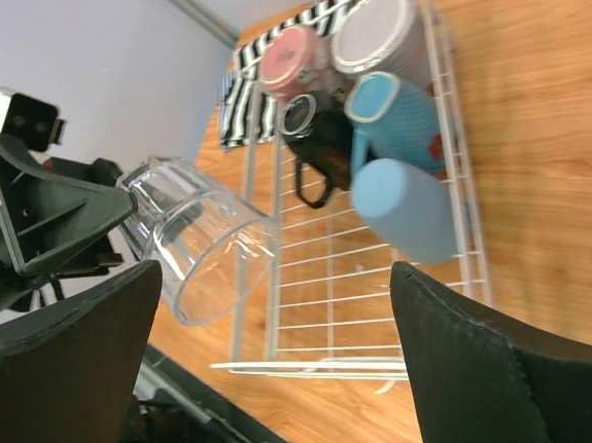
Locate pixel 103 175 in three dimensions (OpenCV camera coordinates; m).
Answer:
(-0.164, -0.039, 0.337)

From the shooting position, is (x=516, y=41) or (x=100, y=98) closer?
(x=516, y=41)

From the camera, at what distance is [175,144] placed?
0.878 meters

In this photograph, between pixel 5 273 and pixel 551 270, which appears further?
pixel 551 270

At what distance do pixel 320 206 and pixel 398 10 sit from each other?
0.224 meters

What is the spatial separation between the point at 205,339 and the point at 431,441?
58.5cm

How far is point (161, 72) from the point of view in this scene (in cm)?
83.8

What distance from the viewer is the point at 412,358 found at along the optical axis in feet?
0.408

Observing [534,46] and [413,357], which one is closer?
[413,357]

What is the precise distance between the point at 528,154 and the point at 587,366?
1.347 ft

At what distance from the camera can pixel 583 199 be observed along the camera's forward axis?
35.8 cm

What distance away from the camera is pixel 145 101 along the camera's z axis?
32.36 inches

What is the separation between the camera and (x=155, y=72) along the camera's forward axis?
0.831 meters

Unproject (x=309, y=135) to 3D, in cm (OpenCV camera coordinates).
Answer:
(1.3, -8.6, 40.1)

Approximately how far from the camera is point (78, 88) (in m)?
0.735

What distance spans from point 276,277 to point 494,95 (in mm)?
335

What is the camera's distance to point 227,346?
607 mm
